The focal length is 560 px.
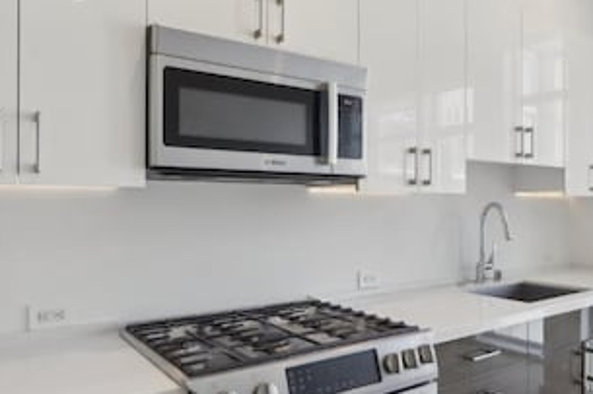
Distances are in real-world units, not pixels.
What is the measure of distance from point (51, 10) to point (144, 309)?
0.99 meters

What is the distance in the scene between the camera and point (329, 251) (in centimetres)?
241

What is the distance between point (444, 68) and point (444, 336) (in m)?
1.19

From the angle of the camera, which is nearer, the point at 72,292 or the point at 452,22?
the point at 72,292

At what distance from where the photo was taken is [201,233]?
210 cm

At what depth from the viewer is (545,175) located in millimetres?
3053

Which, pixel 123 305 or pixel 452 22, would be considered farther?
pixel 452 22

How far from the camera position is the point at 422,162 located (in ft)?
7.56

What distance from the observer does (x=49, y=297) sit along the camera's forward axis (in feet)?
5.94

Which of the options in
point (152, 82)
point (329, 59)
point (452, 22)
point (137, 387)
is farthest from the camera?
point (452, 22)

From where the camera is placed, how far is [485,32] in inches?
102

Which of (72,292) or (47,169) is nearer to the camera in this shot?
(47,169)

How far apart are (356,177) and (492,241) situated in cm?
134

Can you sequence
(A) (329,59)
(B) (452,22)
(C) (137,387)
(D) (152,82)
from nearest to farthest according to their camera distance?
1. (C) (137,387)
2. (D) (152,82)
3. (A) (329,59)
4. (B) (452,22)

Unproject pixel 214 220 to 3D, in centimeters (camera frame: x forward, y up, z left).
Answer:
(213, -9, 30)

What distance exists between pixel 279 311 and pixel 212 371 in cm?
75

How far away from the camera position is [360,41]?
215 centimetres

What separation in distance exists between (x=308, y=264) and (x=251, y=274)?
27 cm

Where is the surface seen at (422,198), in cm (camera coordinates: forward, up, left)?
(273, -1, -64)

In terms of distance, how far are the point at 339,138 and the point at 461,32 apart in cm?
92

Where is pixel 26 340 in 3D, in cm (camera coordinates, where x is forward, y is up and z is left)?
(175, -45, 82)

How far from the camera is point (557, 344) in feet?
7.51

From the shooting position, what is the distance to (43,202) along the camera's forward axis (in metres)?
1.83
